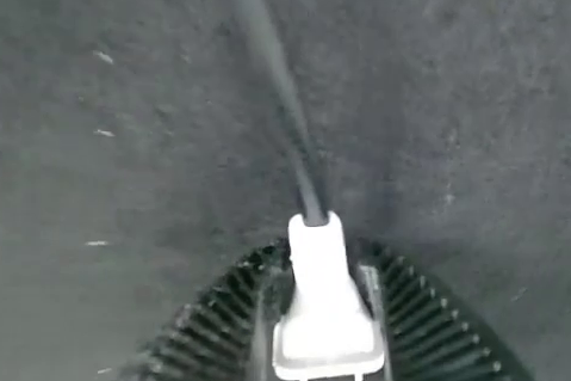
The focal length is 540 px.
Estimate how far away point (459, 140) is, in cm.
11.8
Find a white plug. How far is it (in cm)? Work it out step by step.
Position in the image: (326, 337)
Edge pixels: (317, 227), (330, 376)
Span in pixels = √((330 − 317)² + (376 − 227)²) = 150 px
Real span ≈ 3.1 cm
Distance from the camera = focal length × real span ÷ span in pixels = 540 × 3.1 ÷ 150 = 11.2 cm
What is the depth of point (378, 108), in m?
0.115
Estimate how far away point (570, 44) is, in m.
0.108
